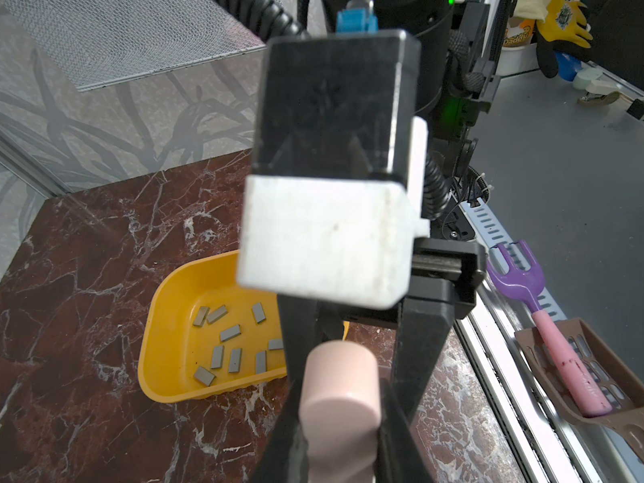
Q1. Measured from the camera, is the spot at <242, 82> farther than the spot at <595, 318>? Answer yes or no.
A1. yes

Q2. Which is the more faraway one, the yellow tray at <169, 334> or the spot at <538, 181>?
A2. spot at <538, 181>

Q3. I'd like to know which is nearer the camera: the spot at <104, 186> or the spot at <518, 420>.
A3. spot at <518, 420>

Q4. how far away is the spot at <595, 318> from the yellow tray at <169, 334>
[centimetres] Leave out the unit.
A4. 54.8

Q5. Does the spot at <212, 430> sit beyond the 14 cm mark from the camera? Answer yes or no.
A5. yes

